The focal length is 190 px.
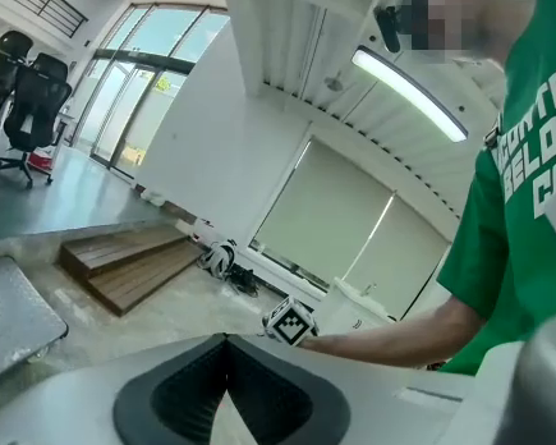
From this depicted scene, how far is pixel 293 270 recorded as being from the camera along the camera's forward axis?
3.33 m

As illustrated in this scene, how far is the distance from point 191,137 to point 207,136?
0.953ft

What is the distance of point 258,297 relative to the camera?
8.556ft

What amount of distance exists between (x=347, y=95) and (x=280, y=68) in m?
0.93

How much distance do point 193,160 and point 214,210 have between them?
0.91m

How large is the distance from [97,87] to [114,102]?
0.84 meters

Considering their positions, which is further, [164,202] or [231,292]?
[164,202]

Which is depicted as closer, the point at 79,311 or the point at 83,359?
the point at 83,359

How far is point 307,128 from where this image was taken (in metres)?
3.03

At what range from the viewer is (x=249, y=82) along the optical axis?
8.458 feet

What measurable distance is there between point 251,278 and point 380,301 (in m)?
2.58

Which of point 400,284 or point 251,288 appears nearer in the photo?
point 251,288

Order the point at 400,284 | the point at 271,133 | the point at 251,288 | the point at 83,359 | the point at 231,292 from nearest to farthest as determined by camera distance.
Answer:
the point at 83,359 → the point at 231,292 → the point at 251,288 → the point at 271,133 → the point at 400,284

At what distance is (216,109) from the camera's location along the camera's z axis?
2.90 metres

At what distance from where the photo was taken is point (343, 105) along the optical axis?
2.56 metres

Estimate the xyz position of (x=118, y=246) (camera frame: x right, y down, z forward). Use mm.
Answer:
(-1338, 181, 1270)

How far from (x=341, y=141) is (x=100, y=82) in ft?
17.95

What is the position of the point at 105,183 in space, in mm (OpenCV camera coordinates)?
(-2548, -679, 2181)

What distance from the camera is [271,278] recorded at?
121.05 inches

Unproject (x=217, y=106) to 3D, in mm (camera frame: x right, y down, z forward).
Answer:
(-897, -1953, 2899)

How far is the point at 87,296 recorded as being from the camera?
821 mm

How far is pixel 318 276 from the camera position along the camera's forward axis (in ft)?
11.09

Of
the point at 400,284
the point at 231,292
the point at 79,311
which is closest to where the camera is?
the point at 79,311
